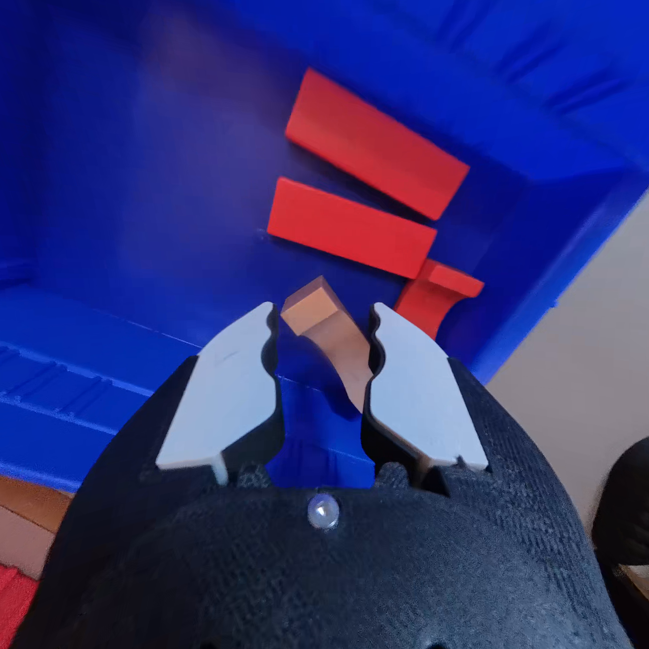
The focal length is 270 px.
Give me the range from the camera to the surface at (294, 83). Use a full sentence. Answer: From where the picture was taken, the surface at (294, 83) is about 13.8cm away.
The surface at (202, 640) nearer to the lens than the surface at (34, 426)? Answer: yep
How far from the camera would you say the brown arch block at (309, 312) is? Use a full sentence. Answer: Looking through the camera, the brown arch block at (309, 312) is about 15.5cm away.
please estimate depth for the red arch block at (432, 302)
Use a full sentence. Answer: The red arch block at (432, 302) has a depth from the camera of 17.0cm.
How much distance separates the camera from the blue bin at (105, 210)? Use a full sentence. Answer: Seen from the camera, the blue bin at (105, 210) lies at a depth of 16.2cm.
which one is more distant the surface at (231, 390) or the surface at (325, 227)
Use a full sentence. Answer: From the camera's viewpoint, the farther of the surface at (231, 390) and the surface at (325, 227) is the surface at (325, 227).
